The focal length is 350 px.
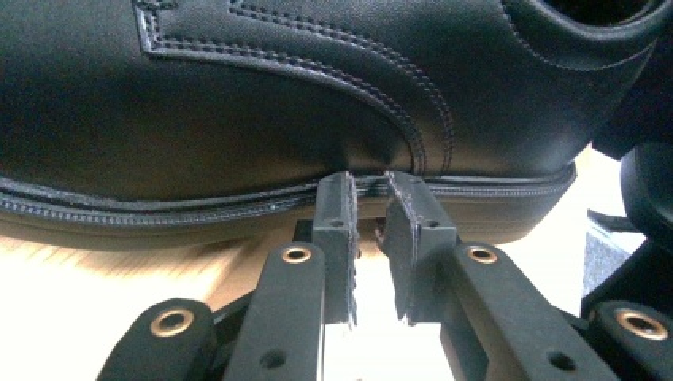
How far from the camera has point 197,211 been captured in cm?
10.3

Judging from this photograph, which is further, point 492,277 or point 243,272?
point 243,272

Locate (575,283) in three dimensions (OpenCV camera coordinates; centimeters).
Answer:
(12.4, 4.8, 17.7)

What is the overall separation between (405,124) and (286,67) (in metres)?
0.037

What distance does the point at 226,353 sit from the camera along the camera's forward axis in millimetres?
60

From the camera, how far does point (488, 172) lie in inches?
5.19

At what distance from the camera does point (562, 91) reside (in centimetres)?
12.4

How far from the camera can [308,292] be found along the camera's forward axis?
61 mm

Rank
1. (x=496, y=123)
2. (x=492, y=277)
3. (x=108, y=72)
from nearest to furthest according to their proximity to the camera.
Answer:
(x=492, y=277)
(x=108, y=72)
(x=496, y=123)

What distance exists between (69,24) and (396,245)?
0.101 metres

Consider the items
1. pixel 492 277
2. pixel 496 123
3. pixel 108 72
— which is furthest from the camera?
pixel 496 123

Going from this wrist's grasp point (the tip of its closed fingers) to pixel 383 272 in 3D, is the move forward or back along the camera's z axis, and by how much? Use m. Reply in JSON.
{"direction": "forward", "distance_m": 0.034}

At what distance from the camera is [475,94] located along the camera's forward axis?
0.116 m

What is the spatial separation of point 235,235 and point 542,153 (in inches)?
4.94

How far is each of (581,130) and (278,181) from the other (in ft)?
0.414

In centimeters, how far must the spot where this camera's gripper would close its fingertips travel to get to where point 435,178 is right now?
3.2

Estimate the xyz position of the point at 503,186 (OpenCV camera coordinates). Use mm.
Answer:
(68, -2, 140)

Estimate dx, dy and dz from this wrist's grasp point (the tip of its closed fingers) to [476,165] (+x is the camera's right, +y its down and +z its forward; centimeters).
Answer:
(4.2, -1.7, 1.3)

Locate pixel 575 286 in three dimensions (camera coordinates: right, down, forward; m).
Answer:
(0.123, 0.049, 0.177)

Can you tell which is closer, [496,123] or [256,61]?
[256,61]

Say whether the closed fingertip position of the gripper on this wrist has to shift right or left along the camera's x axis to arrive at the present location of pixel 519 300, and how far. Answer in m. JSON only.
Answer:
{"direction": "right", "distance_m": 0.022}

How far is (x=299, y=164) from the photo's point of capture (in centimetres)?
10.3

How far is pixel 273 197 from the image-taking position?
111 mm

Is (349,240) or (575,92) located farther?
(575,92)

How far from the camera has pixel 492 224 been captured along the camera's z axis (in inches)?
6.22

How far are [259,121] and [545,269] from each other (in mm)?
162
